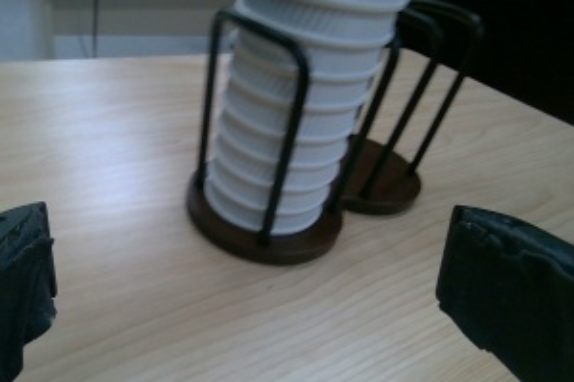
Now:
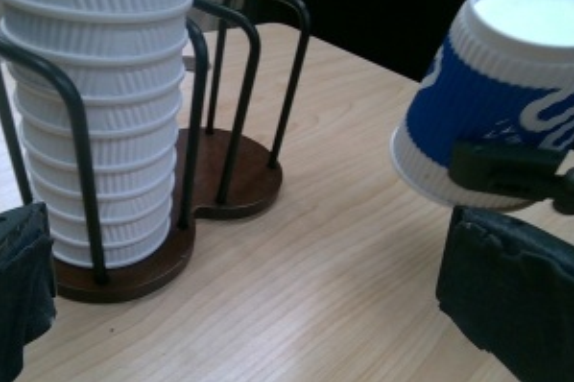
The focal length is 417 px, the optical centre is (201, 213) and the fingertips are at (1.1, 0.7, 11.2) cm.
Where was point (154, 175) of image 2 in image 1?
[330, 154]
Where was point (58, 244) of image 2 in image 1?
[232, 207]
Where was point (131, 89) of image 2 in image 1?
[344, 70]
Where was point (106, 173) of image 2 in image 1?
[299, 144]
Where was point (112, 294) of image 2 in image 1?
[270, 257]
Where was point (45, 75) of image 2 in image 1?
[284, 46]
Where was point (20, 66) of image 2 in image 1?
[257, 38]
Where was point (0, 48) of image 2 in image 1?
[243, 22]
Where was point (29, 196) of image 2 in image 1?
[204, 158]
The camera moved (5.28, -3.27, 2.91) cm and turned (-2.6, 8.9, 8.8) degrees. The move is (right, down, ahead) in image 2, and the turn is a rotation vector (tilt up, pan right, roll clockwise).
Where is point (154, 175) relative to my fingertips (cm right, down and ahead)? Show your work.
Same point in image 1: (330, 154)
Lens distortion: small
Without the rotation = (330, 154) rotated by (2.6, -8.9, -8.8) degrees = (251, 123)
Parallax in x = 251 − 154 = 97 px
Pixels from centre = 251 − 201 = 50 px
Depth = (focal length × move right − pixels from centre × move ahead) / parallax = (417 × 5.28 − 50 × 2.91) / 97 = (2201.76 − 145.5) / 97 = 2056.26 / 97 = 21.2 cm
Right of the camera = (x − centre x) × depth / focal length = (154 − 201) × 21.2 / 417 = -2.4 cm
Down from the camera = (y − centre y) × depth / focal length = (175 − 213) × 21.2 / 417 = -1.9 cm
From the fingertips = (right, down, depth) − fingertips = (-2.4, -1.9, 21.2) − (1.1, 0.7, 11.2) = (-3.5, -2.6, 10.0) cm
Between the fingers? no
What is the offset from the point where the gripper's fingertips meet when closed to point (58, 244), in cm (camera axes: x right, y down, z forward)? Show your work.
Same point in image 1: (232, 207)
Lens distortion: small
Without the rotation = (232, 207) rotated by (2.6, -8.9, -8.8) degrees = (165, 188)
Parallax in x = 165 − 58 = 107 px
Pixels from centre = 165 − 201 = -36 px
Depth = (focal length × move right − pixels from centre × move ahead) / parallax = (417 × 5.28 − (-36) × 2.91) / 107 = (2201.76 − (-104.76)) / 107 = 2306.52 / 107 = 21.6 cm
Right of the camera = (x − centre x) × depth / focal length = (58 − 201) × 21.6 / 417 = -7.4 cm
Down from the camera = (y − centre y) × depth / focal length = (244 − 213) × 21.6 / 417 = 1.6 cm
From the fingertips = (right, down, depth) − fingertips = (-7.4, 1.6, 21.6) − (1.1, 0.7, 11.2) = (-8.5, 0.9, 10.4) cm
Between the fingers? no
